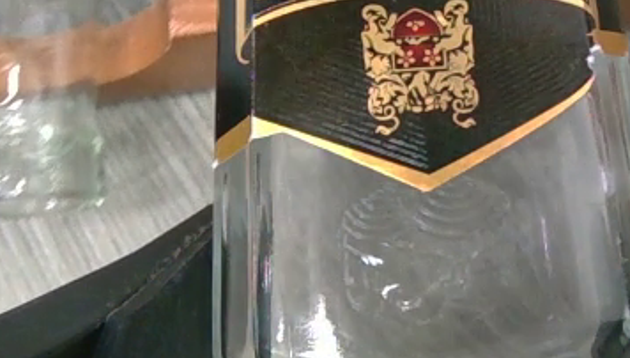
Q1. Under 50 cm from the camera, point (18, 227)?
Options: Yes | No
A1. Yes

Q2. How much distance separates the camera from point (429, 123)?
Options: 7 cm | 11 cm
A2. 11 cm

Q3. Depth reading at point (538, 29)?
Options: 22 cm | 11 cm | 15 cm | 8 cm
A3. 11 cm

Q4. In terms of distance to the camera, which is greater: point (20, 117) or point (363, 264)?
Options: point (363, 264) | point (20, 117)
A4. point (20, 117)

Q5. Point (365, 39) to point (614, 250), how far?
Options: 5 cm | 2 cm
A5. 5 cm

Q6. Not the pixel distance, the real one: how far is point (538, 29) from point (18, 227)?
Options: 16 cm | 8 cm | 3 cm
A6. 16 cm

